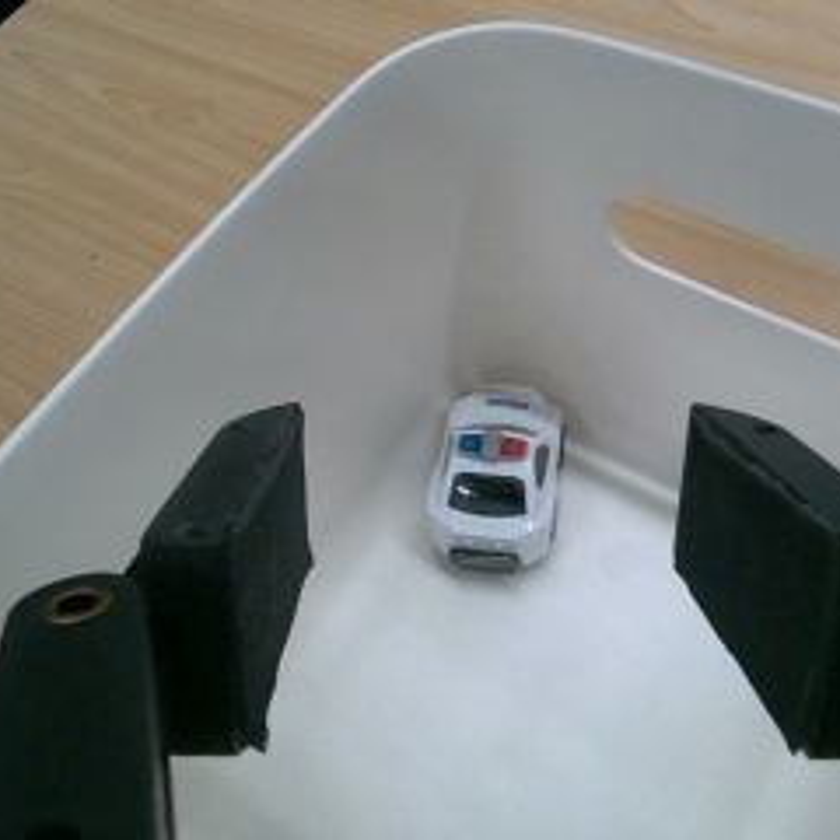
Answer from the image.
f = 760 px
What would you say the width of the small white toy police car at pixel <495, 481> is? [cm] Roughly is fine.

The small white toy police car at pixel <495, 481>: about 4 cm.

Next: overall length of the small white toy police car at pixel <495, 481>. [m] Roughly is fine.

It comes to about 0.06 m.

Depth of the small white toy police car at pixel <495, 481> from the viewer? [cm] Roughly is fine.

23 cm.

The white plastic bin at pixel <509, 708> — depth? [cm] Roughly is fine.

The depth is 24 cm.

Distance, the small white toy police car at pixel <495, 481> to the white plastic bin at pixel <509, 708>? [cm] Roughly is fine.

About 7 cm, straight-line.

